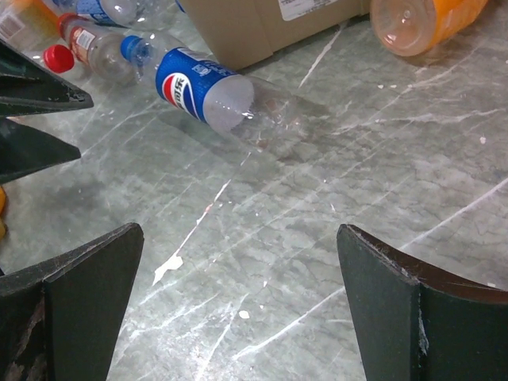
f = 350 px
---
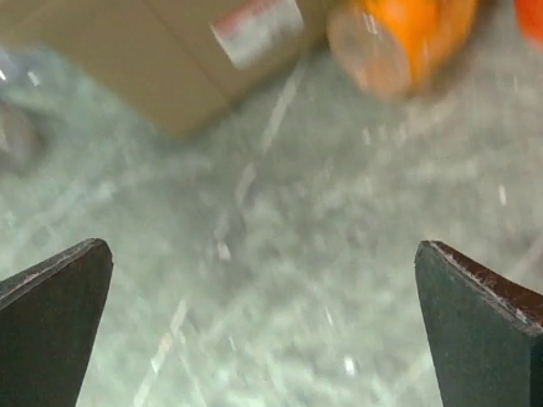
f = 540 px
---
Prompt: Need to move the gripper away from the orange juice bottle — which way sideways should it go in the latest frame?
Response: left

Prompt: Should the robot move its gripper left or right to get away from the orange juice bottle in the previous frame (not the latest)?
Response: left

